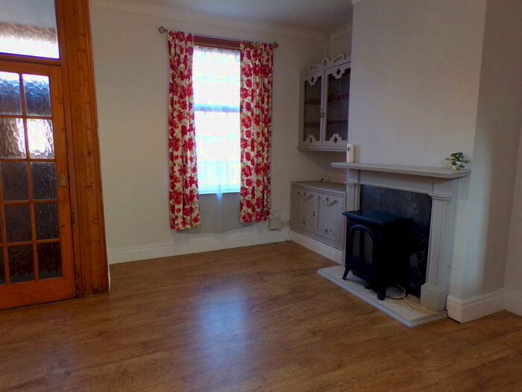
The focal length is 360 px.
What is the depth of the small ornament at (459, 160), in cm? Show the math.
Edges: (451, 153), (464, 168)
Real size ≈ 14.5 cm
Apparent size = √((464 − 451)² + (168 − 153)²) = 20 px
Depth = focal length × real size ÷ apparent size = 360 × 14.5 ÷ 20 = 261.0 cm
